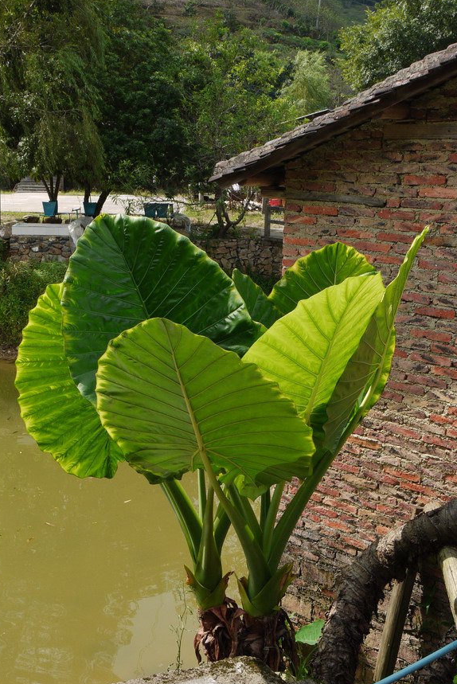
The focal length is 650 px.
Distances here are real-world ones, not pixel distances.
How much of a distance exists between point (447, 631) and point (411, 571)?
1.60 feet

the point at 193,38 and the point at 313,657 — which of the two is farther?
the point at 193,38

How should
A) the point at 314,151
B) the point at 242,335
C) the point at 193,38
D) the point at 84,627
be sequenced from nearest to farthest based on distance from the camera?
the point at 242,335 → the point at 314,151 → the point at 84,627 → the point at 193,38

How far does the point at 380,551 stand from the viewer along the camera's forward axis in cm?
417

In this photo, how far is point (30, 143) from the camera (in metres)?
13.9

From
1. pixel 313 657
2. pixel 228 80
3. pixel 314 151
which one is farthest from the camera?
pixel 228 80

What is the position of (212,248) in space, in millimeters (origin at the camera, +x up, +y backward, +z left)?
(2355, -16293, 409)

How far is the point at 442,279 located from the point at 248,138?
12.3 metres

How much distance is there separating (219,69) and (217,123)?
1250 millimetres

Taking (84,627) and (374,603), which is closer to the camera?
(374,603)

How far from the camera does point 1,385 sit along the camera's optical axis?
11.2m

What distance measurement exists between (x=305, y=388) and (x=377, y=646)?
2.95 meters

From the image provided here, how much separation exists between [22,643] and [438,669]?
3.38 metres

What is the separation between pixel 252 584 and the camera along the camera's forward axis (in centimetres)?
300

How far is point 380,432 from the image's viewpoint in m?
4.59

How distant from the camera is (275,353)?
2486 millimetres

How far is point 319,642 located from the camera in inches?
151

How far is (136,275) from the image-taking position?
9.04 ft

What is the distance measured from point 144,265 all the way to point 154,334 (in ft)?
2.58

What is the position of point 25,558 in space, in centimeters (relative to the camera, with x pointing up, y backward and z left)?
(-213, -637, 200)

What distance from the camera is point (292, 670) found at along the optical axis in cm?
323

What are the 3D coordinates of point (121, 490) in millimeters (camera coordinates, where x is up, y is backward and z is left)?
(-1777, -7789, 1285)

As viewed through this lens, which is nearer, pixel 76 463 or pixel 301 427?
pixel 301 427
